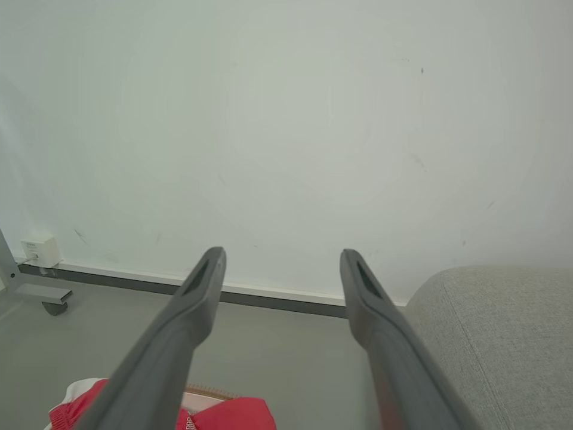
> what depth is the surface at (498, 52) at
(in metres) Answer in a sentence.
The surface at (498, 52) appears at a camera distance of 0.498 m.
> What distance separates the surface at (186, 258) from the camera? (in metres) Answer in a sentence.
As far as I can tell, the surface at (186, 258) is 0.805 m from the camera.
> Depth reading at the surface at (214, 261)? (in metres) Answer in a sentence.
The surface at (214, 261) sits 0.098 m from the camera.
